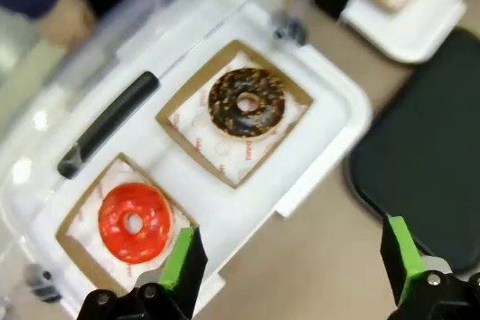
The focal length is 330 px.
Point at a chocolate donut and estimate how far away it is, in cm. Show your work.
Location: (255, 85)
Edge pixels: (208, 103), (284, 103)
Apparent size = 284 − 208 = 76 px
Physical size ≈ 8.9 cm
Distance = focal length × physical size / apparent size = 330 × 8.9 / 76 = 38.6 cm
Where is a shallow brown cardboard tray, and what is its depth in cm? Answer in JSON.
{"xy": [227, 53], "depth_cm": 40.7}
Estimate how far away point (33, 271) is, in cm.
31.4
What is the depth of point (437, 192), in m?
0.396
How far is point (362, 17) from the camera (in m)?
0.436
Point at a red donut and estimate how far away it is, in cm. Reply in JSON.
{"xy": [133, 199], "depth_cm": 33.4}
